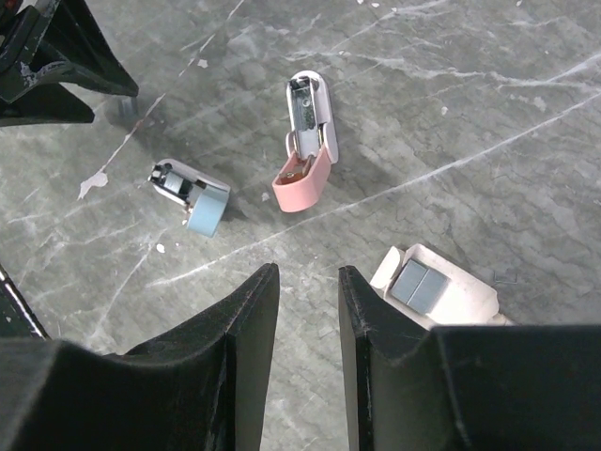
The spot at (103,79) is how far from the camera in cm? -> 27.2 centimetres.
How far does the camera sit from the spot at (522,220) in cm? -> 23.5 centimetres.
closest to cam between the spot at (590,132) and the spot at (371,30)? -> The spot at (590,132).
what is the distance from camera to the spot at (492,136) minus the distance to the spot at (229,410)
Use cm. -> 16.4 centimetres.
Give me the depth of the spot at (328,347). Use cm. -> 27.4 centimetres.
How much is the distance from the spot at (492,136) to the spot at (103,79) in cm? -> 25.1 centimetres.
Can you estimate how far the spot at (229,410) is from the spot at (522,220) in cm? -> 21.8 centimetres.
